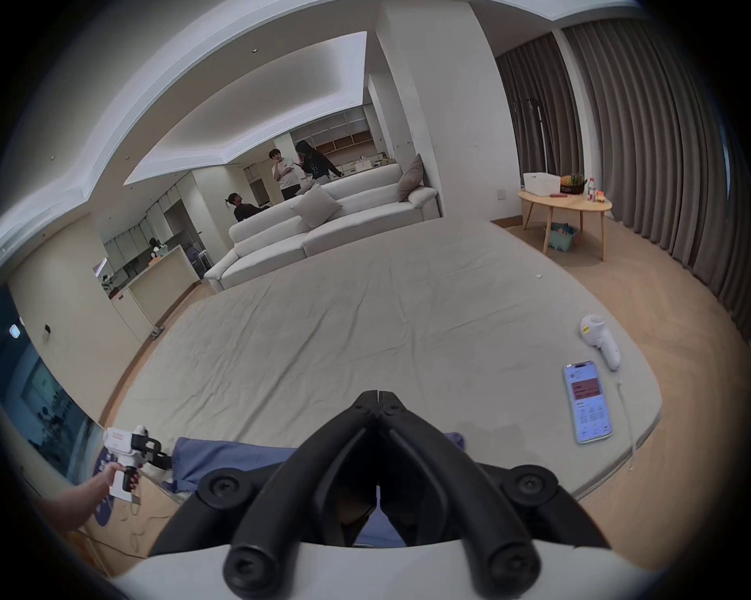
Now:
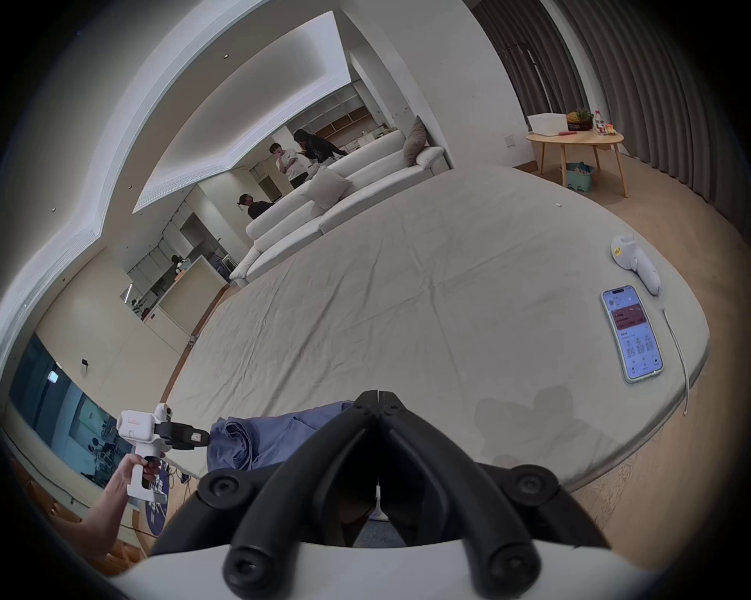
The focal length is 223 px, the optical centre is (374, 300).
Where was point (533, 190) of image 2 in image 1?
[518, 256]
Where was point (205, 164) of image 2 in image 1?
[203, 153]
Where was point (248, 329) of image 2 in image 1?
[222, 342]
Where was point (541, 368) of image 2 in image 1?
[502, 427]
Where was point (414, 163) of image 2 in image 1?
[406, 199]
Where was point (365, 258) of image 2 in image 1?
[350, 296]
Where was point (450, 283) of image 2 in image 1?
[430, 339]
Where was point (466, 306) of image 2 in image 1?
[442, 364]
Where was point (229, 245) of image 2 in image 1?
[209, 241]
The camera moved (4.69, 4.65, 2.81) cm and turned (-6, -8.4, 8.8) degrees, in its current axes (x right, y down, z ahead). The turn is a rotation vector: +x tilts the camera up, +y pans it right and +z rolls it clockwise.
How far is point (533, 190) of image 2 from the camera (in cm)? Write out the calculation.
Same point in image 1: (518, 256)
Lens distortion: too large to triangulate
Depth ≈ 48.5 cm
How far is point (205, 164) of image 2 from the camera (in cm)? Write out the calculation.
Same point in image 1: (203, 153)
Lens distortion: too large to triangulate
Depth ≈ 354.0 cm
